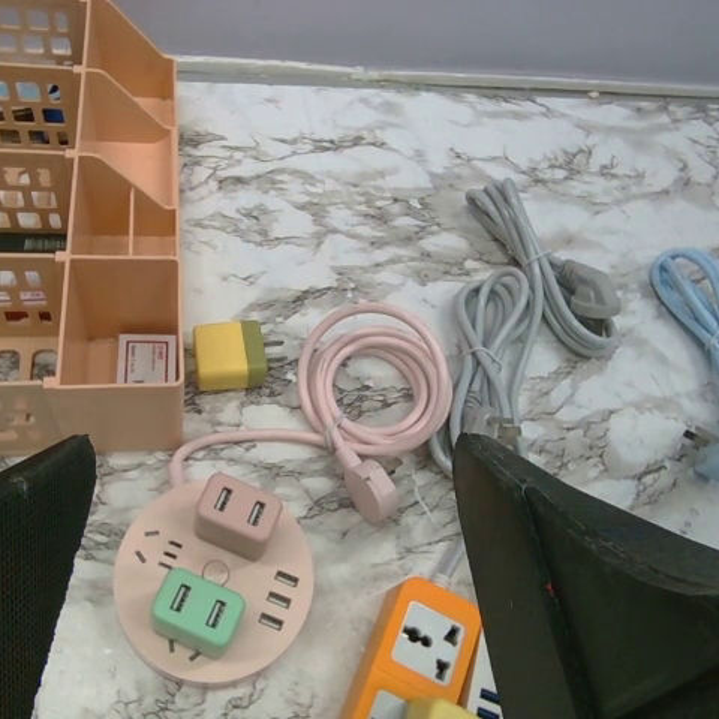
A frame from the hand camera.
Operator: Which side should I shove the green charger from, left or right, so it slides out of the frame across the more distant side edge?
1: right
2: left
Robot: 2
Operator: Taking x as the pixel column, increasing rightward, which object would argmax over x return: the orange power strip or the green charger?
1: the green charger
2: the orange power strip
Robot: 2
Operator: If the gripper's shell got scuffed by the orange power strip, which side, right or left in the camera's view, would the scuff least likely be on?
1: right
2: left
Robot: 2
